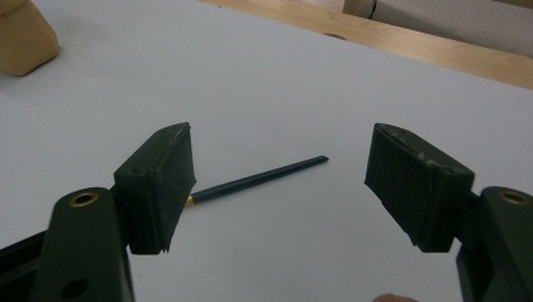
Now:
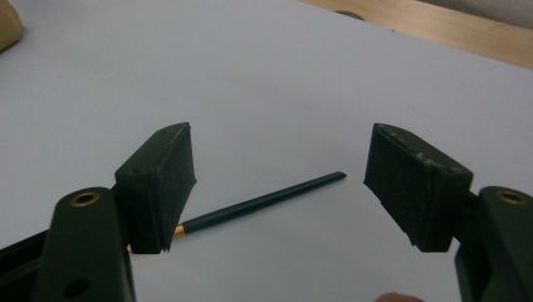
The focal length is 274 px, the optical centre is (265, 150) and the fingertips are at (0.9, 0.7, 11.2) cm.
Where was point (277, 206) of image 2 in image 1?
[271, 183]
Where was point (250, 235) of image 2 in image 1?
[249, 206]
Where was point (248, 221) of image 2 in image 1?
[247, 194]
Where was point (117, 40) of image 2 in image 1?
[136, 56]
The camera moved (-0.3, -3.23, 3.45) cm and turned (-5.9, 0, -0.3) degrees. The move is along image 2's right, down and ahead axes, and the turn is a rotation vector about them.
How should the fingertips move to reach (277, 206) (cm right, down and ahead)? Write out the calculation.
In image 1: (271, 183)
Lens distortion: small
With the camera's turn undone = (271, 183) rotated by (5.9, 0, 0.3) degrees = (271, 155)
Disparity in y = 155 - 206 = -51 px
Pixels from centre = 155 - 150 = 5 px
Depth = (focal length * move down - pixels from centre * move ahead) / disparity = (274 * (-3.23) - 5 * 3.45) / (-51) = (-885.02 - 17.25) / (-51) = -902.27 / (-51) = 17.7 cm
Right of the camera = (x - centre x) * depth / focal length = (277 - 265) * 17.7 / 274 = 0.8 cm
Down from the camera = (y - centre y) * depth / focal length = (206 - 150) * 17.7 / 274 = 3.6 cm
Offset = (right, down, depth) - fingertips = (0.8, 3.6, 17.7) - (0.9, 0.7, 11.2) = (-0.1, 2.9, 6.5) cm
Would the fingertips close on that exact spot? no
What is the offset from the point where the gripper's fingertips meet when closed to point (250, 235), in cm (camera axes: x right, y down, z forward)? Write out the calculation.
In image 1: (249, 206)
Lens distortion: small
With the camera's turn undone = (249, 206) rotated by (5.9, 0, 0.3) degrees = (249, 177)
Disparity in y = 177 - 235 = -58 px
Pixels from centre = 177 - 150 = 27 px
Depth = (focal length * move down - pixels from centre * move ahead) / disparity = (274 * (-3.23) - 27 * 3.45) / (-58) = (-885.02 - 93.15) / (-58) = -978.17 / (-58) = 16.9 cm
Right of the camera = (x - centre x) * depth / focal length = (250 - 265) * 16.9 / 274 = -0.9 cm
Down from the camera = (y - centre y) * depth / focal length = (235 - 150) * 16.9 / 274 = 5.2 cm
Offset = (right, down, depth) - fingertips = (-0.9, 5.2, 16.9) - (0.9, 0.7, 11.2) = (-1.8, 4.5, 5.7) cm
Would the fingertips close on that exact spot? no
